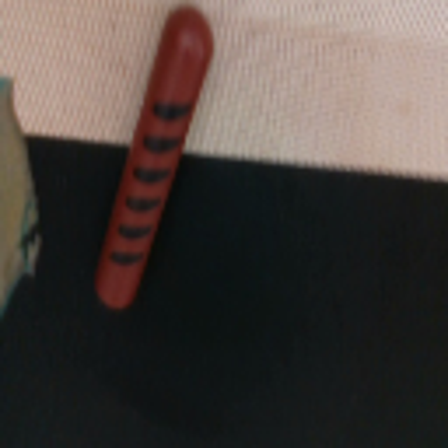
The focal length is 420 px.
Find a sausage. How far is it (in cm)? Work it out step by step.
Location: (155, 159)
Edge pixels: (130, 151), (177, 165)
Apparent size = sqrt((177 - 130)^2 + (165 - 151)^2) = 49 px
Real size ≈ 1.9 cm
Depth = focal length * real size / apparent size = 420 * 1.9 / 49 = 16.3 cm
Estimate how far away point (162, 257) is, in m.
0.211
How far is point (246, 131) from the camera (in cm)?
18.7
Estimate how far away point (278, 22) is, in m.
0.171
